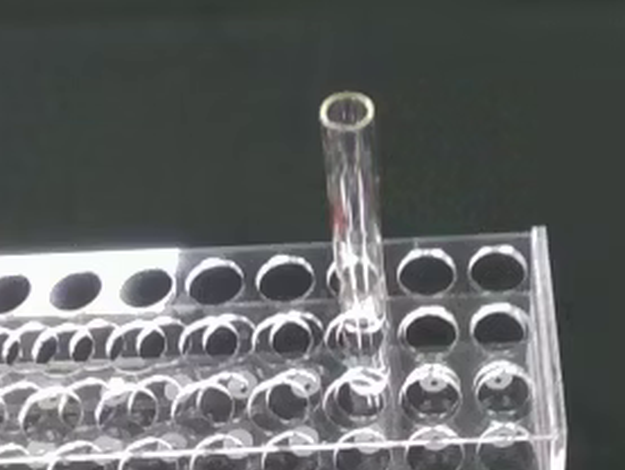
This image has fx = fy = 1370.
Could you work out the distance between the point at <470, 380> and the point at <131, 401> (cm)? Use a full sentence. A string stretched from the point at <470, 380> to the point at <131, 401> would measure 11.4 centimetres.
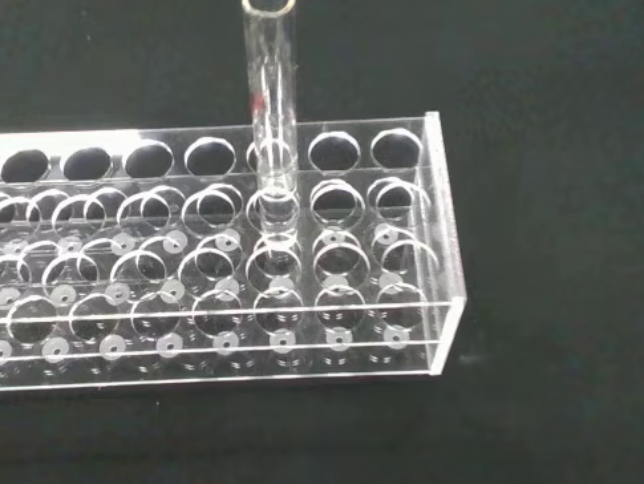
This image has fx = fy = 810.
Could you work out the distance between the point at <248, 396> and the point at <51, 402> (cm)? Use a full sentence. A string stretched from the point at <248, 396> to the point at <51, 402> would measure 8.1 centimetres.
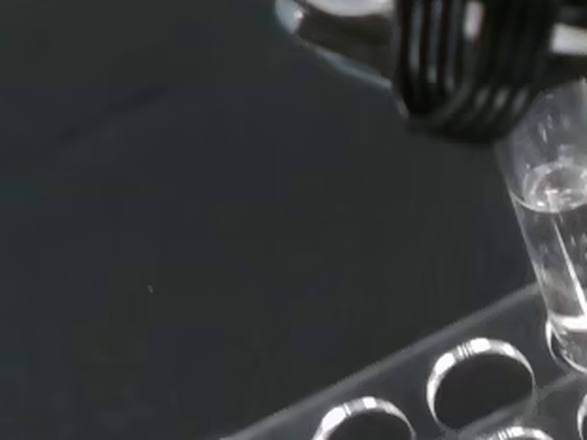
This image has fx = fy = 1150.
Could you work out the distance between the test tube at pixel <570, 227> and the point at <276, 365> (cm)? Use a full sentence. A string stretched from the test tube at pixel <570, 227> to the point at <276, 365> would measure 14.9 centimetres.
